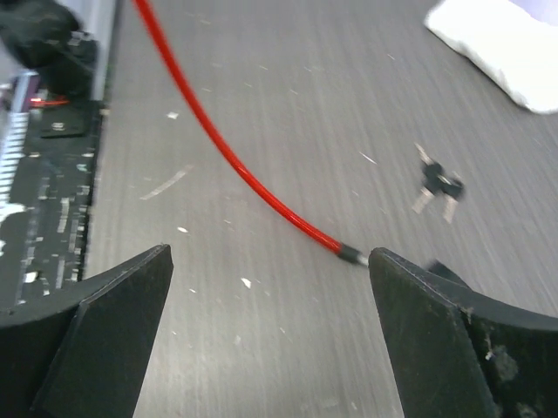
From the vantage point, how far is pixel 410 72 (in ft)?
1.831

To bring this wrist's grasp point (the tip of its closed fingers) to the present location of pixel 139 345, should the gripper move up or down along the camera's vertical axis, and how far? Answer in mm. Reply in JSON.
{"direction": "down", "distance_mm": 27}

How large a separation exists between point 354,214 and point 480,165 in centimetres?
20.3

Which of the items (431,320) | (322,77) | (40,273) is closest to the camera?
(431,320)

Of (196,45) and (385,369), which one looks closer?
(385,369)

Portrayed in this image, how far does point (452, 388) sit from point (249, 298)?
0.327 metres

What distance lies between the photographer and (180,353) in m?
0.368

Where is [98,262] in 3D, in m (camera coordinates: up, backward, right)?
(-0.060, -0.412, -0.212)

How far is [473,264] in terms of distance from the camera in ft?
1.360

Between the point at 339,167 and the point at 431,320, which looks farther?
the point at 339,167

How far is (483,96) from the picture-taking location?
0.536 meters

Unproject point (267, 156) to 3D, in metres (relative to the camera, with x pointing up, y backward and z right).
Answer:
(0.080, -0.482, -0.010)

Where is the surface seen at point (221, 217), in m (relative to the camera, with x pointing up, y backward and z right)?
(-0.006, -0.440, -0.068)

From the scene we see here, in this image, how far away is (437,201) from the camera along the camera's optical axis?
45.2 cm

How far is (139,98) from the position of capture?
20.82 inches

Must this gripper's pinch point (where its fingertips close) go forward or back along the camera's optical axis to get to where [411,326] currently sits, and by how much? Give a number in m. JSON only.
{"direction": "back", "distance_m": 0.045}

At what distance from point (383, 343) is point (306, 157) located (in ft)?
0.846

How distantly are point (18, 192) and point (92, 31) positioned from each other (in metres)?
0.323

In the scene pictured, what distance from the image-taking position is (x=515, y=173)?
0.472 m

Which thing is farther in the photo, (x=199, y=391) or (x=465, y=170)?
(x=465, y=170)

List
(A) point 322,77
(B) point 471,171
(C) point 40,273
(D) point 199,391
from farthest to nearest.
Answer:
(A) point 322,77, (B) point 471,171, (C) point 40,273, (D) point 199,391

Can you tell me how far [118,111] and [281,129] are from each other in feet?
0.819

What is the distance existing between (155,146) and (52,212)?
0.158 m

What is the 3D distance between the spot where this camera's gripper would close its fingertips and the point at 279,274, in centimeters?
26.4

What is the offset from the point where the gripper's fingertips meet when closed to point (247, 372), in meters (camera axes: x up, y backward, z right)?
(-0.151, -0.211, -0.027)

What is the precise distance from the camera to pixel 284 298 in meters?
0.395

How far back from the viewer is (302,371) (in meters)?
0.361
